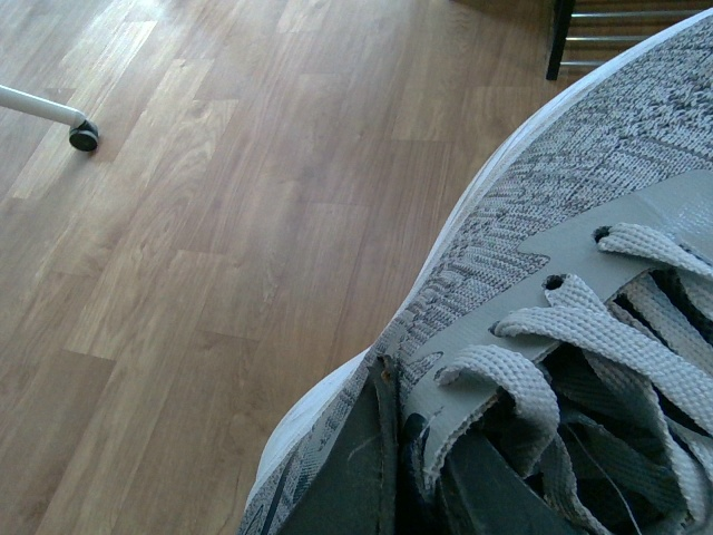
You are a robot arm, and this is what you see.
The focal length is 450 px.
What's the distance to the spot at (682, 313) from the camera position? I need it in cm.
Answer: 7.7
Is the spot at (591, 124) or is the spot at (569, 273) the farther one from the camera?
Answer: spot at (591, 124)
is the spot at (502, 242) further away than 5.8 centimeters from cam
Answer: yes
Camera-to-spot at (340, 464) range? I need it in cm.
Answer: 6.4
The spot at (591, 124) is how far from the spot at (654, 455)? I need it in cm.
Answer: 7.0
What is the Euclidean distance between the spot at (642, 456) and the spot at (569, 273)? I need it in cm.
Answer: 3.7
Camera-to-spot at (654, 455) range? I need it in cm.
Answer: 8.1
